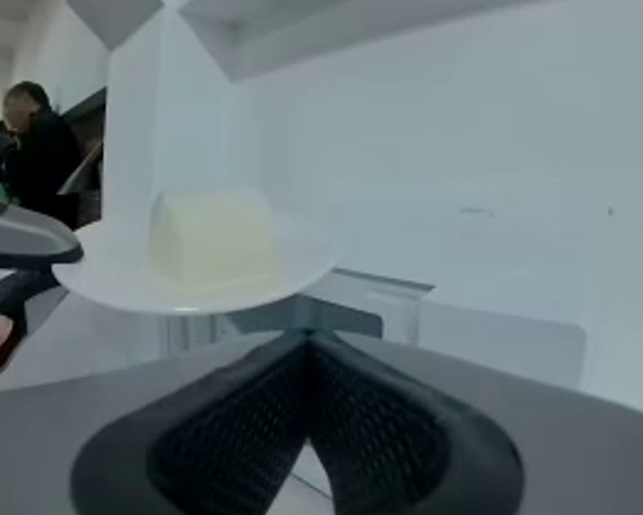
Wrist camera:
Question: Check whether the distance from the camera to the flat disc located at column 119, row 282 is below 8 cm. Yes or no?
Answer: No

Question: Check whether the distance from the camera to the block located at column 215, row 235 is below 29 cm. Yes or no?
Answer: Yes

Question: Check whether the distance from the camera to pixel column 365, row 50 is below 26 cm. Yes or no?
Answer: No

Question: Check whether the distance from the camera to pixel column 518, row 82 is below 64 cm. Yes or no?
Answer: Yes

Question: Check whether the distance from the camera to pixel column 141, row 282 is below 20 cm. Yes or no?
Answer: Yes

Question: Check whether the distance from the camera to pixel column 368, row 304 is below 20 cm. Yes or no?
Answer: No

